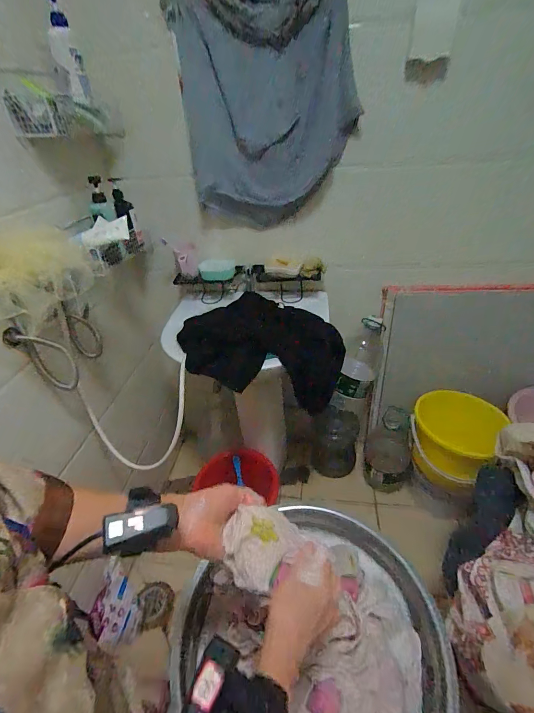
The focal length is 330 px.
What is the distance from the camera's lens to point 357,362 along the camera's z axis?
4.075 ft

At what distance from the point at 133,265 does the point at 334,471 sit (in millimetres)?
1169

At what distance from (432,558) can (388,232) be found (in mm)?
1190

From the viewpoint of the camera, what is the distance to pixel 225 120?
83.7 centimetres

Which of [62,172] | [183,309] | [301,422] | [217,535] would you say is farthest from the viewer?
[301,422]

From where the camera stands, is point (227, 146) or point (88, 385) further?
point (88, 385)

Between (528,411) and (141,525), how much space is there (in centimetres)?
144.9

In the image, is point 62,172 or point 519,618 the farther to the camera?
point 62,172

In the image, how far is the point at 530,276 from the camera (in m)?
1.01

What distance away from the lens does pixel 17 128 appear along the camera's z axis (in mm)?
744

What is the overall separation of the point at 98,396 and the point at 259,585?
0.83 meters

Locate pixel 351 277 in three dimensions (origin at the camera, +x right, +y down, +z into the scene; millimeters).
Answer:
(293, -275, 1150)

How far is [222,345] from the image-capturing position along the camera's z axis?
1048 millimetres

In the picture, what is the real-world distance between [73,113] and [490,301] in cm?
130.1

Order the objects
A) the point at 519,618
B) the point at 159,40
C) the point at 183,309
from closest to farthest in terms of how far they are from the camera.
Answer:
the point at 519,618 → the point at 159,40 → the point at 183,309

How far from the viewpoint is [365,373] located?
1.20 metres

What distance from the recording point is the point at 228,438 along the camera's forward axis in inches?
53.76

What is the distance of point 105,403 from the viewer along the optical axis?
1.04m

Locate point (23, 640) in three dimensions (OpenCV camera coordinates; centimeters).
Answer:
(-16.1, 18.7, 22.1)

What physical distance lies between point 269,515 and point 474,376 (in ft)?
3.77

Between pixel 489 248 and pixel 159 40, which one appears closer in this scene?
pixel 159 40

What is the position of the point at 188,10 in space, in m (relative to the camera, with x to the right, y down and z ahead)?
(-0.189, -0.831, 0.781)

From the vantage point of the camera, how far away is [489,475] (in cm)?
114.9
